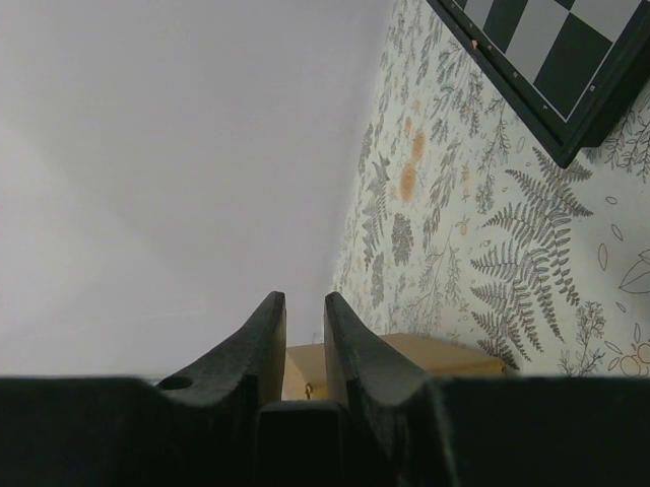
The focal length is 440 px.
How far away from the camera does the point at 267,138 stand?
634mm

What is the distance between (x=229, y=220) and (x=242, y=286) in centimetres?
15.8

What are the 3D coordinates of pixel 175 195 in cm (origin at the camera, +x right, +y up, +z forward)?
(-23.3, 7.5, 67.4)

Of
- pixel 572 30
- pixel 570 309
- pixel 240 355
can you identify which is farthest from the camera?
pixel 570 309

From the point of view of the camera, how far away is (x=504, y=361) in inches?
11.08

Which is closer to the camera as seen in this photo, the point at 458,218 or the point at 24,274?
the point at 458,218

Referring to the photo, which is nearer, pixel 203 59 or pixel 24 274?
pixel 203 59

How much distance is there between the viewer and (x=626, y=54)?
0.176m

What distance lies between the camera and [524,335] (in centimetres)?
26.2

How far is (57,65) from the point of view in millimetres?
529

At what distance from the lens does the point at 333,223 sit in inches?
29.82

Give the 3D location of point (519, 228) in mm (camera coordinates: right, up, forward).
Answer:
(118, 9, 271)

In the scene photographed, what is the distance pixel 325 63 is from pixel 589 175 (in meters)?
0.432

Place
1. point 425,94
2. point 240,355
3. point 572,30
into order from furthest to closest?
point 425,94 → point 572,30 → point 240,355

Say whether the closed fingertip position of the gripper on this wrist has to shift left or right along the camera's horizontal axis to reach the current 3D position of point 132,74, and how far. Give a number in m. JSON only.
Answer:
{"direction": "left", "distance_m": 0.239}

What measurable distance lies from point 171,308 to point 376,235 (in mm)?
480

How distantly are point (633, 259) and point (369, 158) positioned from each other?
41.6 centimetres

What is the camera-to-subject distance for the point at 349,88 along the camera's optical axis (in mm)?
604

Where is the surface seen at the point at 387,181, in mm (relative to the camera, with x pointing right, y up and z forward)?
(72, 72, 514)

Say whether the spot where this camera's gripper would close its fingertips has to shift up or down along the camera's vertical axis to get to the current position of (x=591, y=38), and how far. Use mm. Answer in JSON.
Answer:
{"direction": "up", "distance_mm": 108}

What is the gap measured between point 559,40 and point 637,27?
0.139 feet

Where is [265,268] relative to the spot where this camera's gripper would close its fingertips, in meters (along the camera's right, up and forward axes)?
(-0.103, -0.026, 0.652)

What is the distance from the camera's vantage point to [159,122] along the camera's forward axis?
0.595 meters

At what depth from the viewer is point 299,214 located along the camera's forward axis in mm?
733

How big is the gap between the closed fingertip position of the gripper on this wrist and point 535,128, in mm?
156

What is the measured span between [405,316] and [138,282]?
53.5cm
